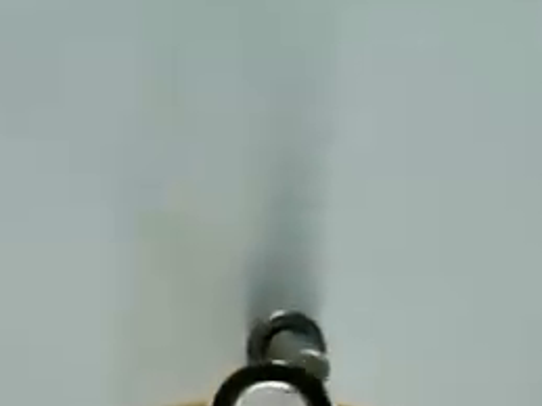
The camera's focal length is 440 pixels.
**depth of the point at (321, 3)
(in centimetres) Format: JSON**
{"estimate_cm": 24.0}

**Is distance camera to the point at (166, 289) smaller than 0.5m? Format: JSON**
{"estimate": true}

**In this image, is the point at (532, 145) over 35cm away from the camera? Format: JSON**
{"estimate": false}

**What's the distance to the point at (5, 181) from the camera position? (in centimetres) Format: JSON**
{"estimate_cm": 20.5}

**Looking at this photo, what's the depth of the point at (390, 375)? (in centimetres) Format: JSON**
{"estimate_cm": 20.4}

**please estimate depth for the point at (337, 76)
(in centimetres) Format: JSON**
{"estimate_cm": 23.2}

